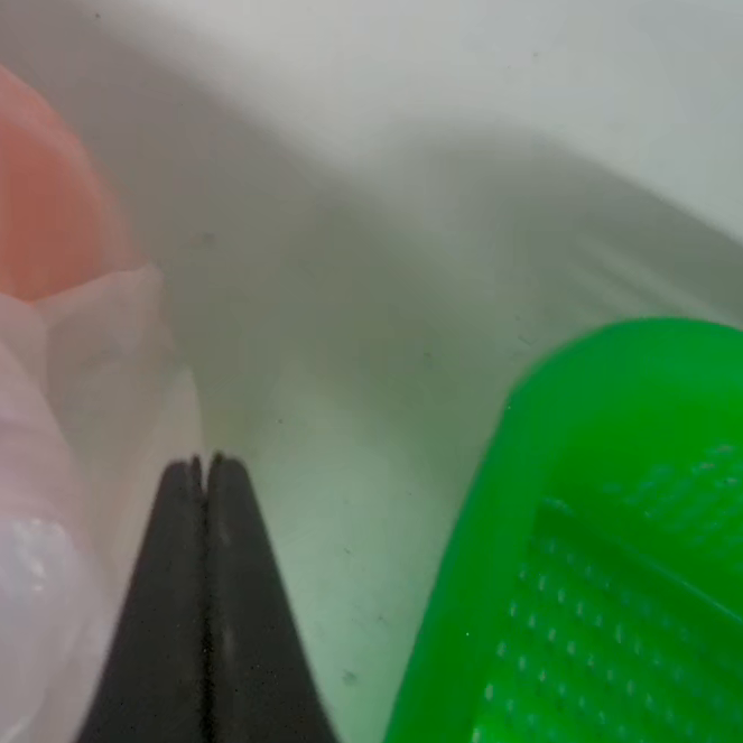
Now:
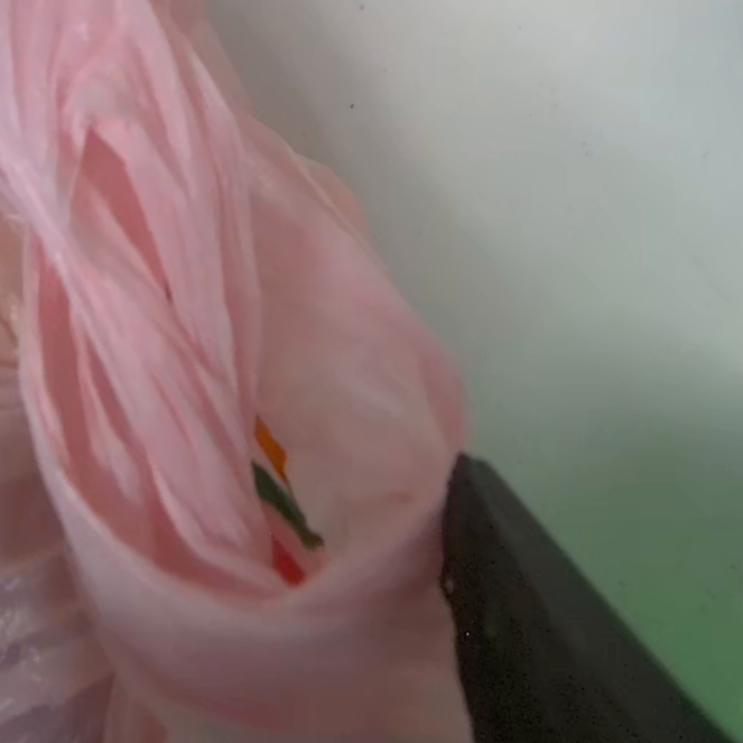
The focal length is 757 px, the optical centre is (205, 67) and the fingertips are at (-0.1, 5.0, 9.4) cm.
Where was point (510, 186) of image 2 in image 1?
[269, 35]
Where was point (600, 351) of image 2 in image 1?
[381, 154]
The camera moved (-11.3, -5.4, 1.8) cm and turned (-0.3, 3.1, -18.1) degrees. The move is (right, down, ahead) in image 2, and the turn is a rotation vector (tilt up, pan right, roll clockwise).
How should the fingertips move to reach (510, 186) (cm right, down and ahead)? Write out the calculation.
In image 1: (269, 35)
Lens distortion: small
With the camera's turn undone = (269, 35) rotated by (0.3, -3.1, 18.1) degrees = (236, 46)
Shift in x = 236 - 510 = -274 px
Pixels from centre = 236 - 205 = 31 px
Depth = (focal length × move right - pixels from centre × move ahead) / shift = (757 × (-11.3) - 31 × 1.8) / (-274) = (-8554.1 - 55.8) / (-274) = -8609.9 / (-274) = 31.4 cm
Right of the camera ≈ 12.7 cm
Down from the camera ≈ 4.6 cm
From the fingertips = (right, down, depth) - fingertips = (12.7, 4.6, 31.4) - (-0.1, 5.0, 9.4) = (12.8, -0.4, 22.0) cm
Between the fingers? no
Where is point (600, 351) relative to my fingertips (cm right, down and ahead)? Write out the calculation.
In image 1: (381, 154)
Lens distortion: small
With the camera's turn undone = (381, 154) rotated by (0.3, -3.1, 18.1) degrees = (304, 193)
Shift in x = 304 - 600 = -296 px
Pixels from centre = 304 - 205 = 99 px
Depth = (focal length × move right - pixels from centre × move ahead) / shift = (757 × (-11.3) - 99 × 1.8) / (-296) = (-8554.1 - 178.2) / (-296) = -8732.3 / (-296) = 29.5 cm
Right of the camera ≈ 15.4 cm
Down from the camera ≈ 10.4 cm
From the fingertips = (right, down, depth) - fingertips = (15.4, 10.4, 29.5) - (-0.1, 5.0, 9.4) = (15.5, 5.4, 20.1) cm
Between the fingers? no
